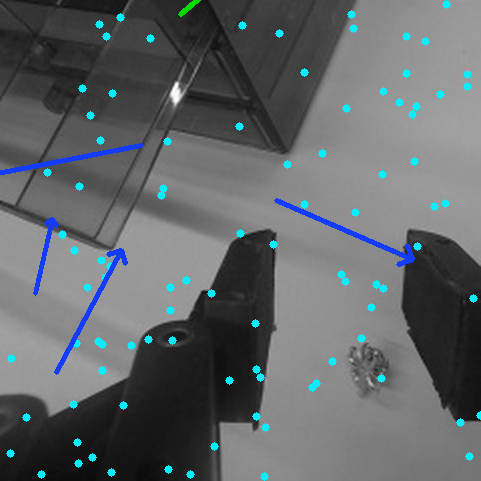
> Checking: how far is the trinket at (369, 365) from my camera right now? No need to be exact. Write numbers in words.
Fifteen centimetres
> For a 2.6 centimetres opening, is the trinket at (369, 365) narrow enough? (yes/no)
Yes
